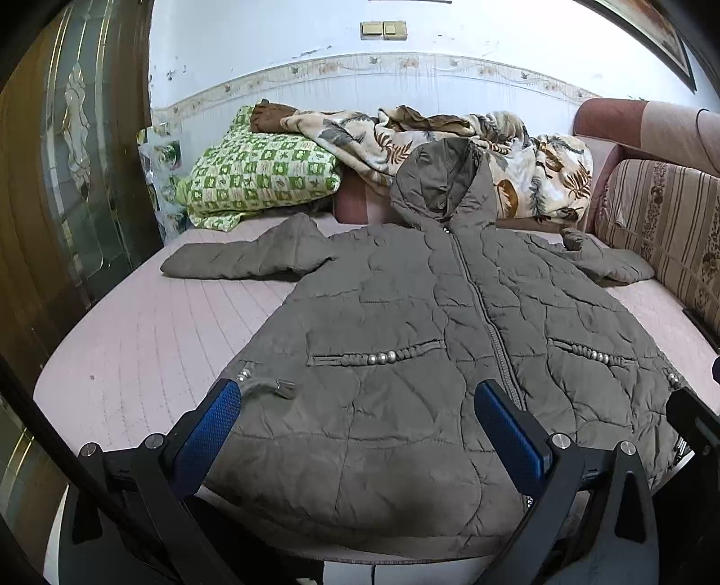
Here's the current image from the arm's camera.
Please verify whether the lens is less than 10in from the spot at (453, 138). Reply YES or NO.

NO

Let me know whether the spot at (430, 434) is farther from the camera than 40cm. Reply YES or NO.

NO

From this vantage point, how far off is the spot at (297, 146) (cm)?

64

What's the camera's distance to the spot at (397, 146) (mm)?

705

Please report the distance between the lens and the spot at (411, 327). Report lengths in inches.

12

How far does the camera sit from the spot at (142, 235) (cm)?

89

